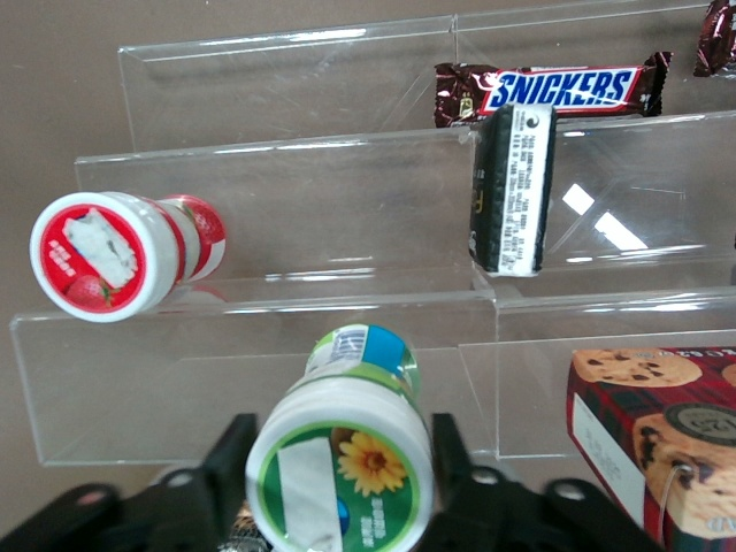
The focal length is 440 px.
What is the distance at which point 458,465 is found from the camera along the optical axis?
0.111m

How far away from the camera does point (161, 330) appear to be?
0.682 feet

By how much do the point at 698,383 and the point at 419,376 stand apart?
10.6cm

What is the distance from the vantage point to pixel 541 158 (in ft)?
0.625

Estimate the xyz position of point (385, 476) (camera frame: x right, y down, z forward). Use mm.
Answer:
(3, 55, 121)

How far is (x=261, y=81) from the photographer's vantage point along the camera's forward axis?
0.328 meters

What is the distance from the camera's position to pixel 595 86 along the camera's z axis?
271 mm

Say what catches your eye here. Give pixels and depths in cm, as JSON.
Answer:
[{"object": "green gum", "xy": [344, 465], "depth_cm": 12.1}, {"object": "chocolate bars", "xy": [552, 89], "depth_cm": 27.2}]

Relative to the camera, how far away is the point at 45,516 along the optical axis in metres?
0.093

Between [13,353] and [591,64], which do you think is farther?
[13,353]

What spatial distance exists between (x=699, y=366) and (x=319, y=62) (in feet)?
0.973

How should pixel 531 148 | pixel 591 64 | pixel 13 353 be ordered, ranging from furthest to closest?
pixel 13 353
pixel 591 64
pixel 531 148

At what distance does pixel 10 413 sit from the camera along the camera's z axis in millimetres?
391

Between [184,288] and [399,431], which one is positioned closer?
[399,431]

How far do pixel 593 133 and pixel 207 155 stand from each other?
0.257 meters

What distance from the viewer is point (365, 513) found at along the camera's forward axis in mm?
124

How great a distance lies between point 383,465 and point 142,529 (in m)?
0.059

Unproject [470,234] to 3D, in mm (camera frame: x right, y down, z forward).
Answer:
(49, -22, 224)
